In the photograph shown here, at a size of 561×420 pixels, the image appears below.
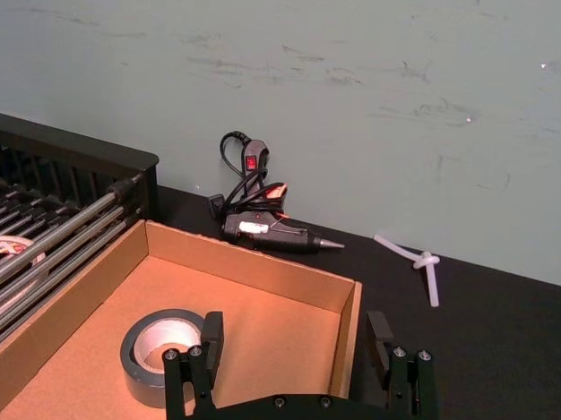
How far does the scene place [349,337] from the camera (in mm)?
239

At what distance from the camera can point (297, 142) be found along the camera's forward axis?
0.365m

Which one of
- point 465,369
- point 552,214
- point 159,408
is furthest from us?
point 552,214

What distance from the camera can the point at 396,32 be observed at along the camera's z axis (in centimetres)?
29.0

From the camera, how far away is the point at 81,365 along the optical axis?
23.8cm

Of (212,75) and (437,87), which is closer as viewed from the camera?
(437,87)

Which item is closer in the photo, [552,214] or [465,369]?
[465,369]

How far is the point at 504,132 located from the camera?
304 millimetres

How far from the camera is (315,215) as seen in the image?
0.406 metres

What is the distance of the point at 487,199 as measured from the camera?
339mm

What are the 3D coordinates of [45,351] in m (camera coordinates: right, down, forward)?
(-0.157, 0.095, 0.233)

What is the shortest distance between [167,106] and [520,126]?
344 millimetres

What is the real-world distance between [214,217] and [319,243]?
0.399 ft

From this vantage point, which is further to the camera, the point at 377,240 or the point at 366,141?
the point at 377,240

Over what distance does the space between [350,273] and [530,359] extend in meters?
0.163

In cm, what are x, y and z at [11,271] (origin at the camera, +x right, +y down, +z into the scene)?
(-15.9, 3.6, 20.6)

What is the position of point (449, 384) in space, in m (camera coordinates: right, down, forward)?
(0.126, 0.131, 0.258)

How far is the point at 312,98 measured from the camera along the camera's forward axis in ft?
1.107

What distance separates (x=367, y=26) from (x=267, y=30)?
8.8cm

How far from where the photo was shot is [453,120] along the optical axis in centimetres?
31.2

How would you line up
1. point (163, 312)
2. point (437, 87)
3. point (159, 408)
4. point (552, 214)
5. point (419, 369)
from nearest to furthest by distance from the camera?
point (419, 369) → point (159, 408) → point (163, 312) → point (437, 87) → point (552, 214)

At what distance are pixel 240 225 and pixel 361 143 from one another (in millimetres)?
144

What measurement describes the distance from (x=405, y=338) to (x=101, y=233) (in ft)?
0.870
